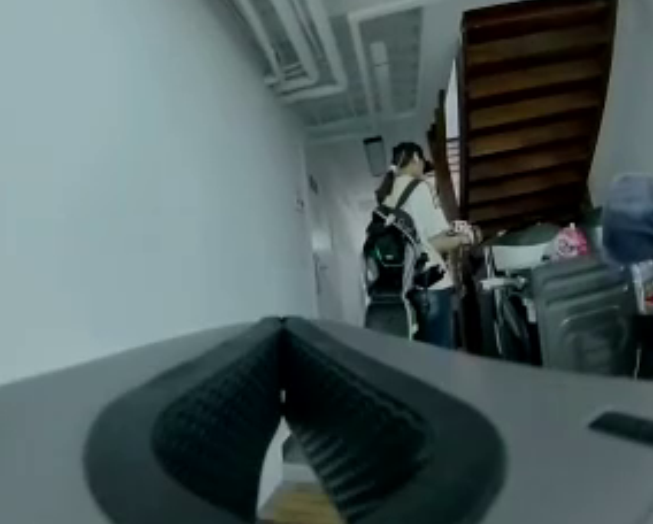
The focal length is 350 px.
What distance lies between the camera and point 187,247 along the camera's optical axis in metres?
1.060

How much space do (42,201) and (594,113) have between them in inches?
138.98

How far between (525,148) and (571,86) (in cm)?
63.8

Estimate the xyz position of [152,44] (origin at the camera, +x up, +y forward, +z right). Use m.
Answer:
(0.675, 0.872, -0.558)

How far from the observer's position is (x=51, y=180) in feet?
1.810

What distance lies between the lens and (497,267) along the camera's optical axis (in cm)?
238.7

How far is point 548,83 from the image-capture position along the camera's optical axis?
7.112 feet

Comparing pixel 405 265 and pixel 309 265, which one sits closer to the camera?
pixel 405 265

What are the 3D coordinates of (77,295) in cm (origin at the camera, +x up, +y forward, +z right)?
(-9.8, 62.5, -49.7)

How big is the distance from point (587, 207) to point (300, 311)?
118.01 inches

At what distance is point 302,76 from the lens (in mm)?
2050

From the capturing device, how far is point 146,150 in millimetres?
857

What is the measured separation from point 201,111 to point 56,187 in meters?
0.768

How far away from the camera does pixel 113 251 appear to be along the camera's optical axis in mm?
736

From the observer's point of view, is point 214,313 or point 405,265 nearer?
point 214,313

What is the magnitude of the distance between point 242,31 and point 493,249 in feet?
7.268

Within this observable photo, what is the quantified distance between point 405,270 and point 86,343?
1.350 metres

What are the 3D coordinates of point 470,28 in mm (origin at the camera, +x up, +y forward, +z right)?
(1415, 1844, 991)

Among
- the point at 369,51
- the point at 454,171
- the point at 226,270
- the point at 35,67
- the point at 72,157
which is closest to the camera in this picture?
the point at 35,67

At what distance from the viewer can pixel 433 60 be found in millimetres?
2204

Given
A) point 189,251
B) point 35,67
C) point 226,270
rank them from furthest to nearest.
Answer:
1. point 226,270
2. point 189,251
3. point 35,67

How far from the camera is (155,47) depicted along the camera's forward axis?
2.889 feet

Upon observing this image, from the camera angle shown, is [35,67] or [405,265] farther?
[405,265]
